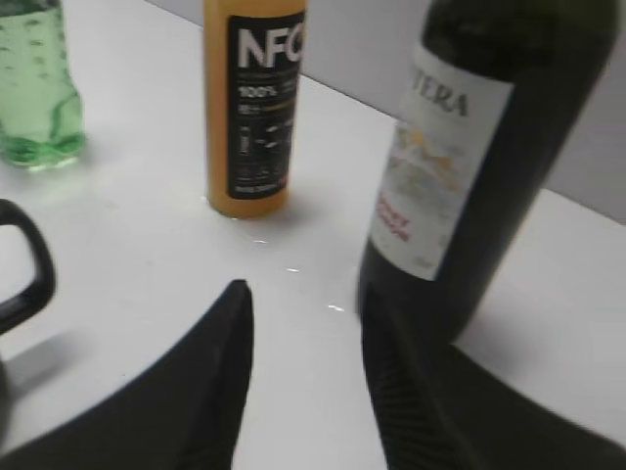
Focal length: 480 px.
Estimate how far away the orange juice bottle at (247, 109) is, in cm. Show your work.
True span ≈ 4.6 cm
Edges: (205, 109), (294, 109)
Span in pixels = 294 - 205 = 89 px
Distance = focal length × true span / span in pixels = 480 × 4.6 / 89 = 24.8 cm
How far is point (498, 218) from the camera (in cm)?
17.5
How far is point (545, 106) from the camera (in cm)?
14.5
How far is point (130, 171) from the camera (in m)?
0.315
